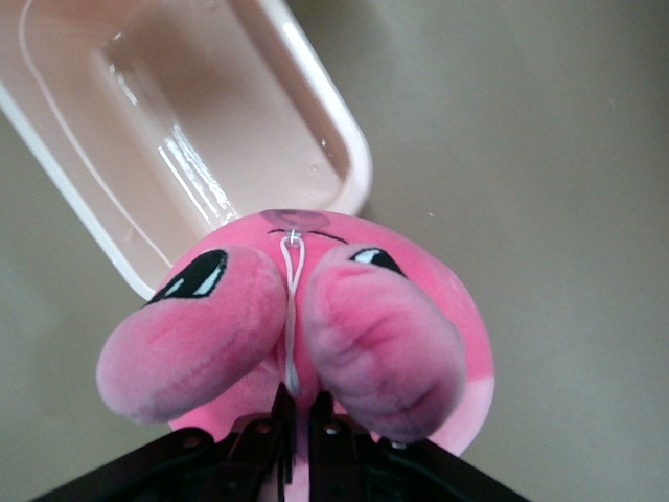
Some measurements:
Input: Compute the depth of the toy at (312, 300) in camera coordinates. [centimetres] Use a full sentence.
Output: The distance from the camera to the toy at (312, 300) is 11.4 centimetres.
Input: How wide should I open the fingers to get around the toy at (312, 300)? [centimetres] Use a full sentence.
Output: The estimated width of the toy at (312, 300) is 6.8 centimetres.
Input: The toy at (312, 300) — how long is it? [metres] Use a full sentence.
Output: The real-world length of the toy at (312, 300) comes to approximately 0.117 metres.
